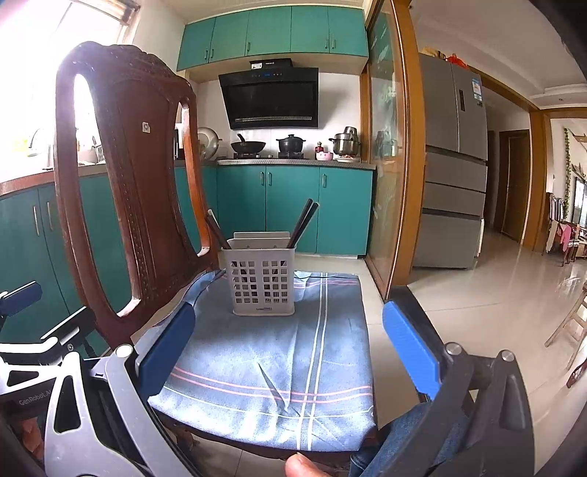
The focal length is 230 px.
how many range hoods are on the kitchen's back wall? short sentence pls There is one range hood on the back wall.
Tell me how far into the scene the black range hood located at [272, 97] sits, measured from the camera. A rough figure will do. Don't use digits. Six feet
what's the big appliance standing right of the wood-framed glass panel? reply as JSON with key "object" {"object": "refrigerator"}
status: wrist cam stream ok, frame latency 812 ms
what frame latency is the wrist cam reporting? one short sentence The wrist cam is reporting a frame latency of 812 ms.
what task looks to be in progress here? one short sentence A gripper is being held out toward a basket on a cloth-covered chair seat, probably to handle the basket or the sticks in it.
